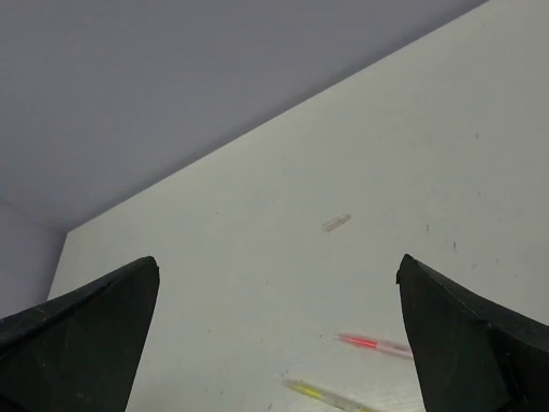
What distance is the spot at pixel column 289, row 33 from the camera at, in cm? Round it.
approximately 61 cm
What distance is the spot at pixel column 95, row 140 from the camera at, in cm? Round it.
approximately 78 cm
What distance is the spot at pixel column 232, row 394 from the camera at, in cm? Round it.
approximately 49 cm
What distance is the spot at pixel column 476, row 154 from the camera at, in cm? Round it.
approximately 44 cm
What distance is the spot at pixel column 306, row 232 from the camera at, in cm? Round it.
approximately 54 cm
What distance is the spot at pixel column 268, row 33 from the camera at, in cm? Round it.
approximately 61 cm
